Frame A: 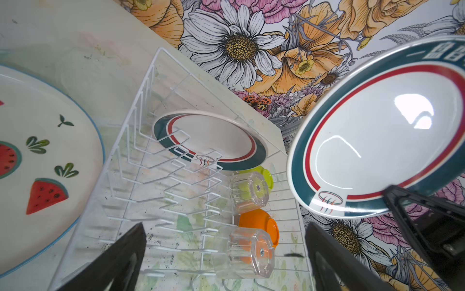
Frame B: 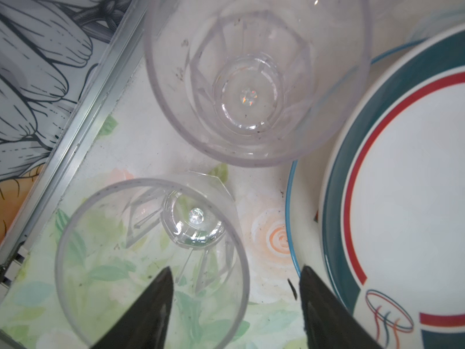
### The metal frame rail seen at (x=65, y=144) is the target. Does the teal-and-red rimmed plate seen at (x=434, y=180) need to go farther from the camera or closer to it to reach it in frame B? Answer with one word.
farther

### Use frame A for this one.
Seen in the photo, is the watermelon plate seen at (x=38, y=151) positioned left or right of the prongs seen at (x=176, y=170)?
left

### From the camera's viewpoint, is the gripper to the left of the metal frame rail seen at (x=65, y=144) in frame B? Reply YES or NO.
NO

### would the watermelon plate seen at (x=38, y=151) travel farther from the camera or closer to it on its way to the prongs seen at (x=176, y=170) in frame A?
farther

